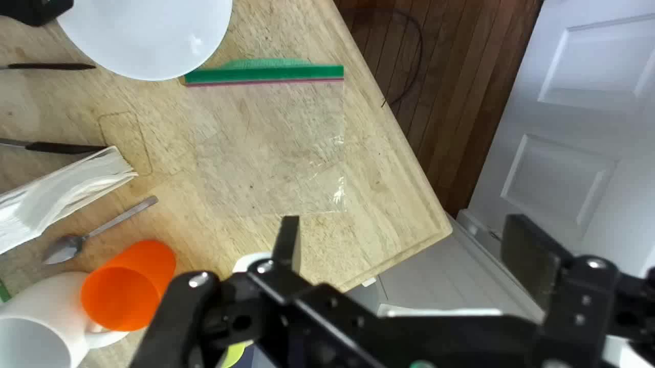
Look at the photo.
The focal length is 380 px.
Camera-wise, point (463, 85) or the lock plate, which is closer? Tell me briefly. I can't see the lock plate here.
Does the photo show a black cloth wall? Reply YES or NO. NO
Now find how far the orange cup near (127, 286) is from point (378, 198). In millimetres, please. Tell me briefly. As the crow flies, point (378, 198) to the orange cup near (127, 286) is 307 mm.
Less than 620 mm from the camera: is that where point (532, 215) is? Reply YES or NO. NO
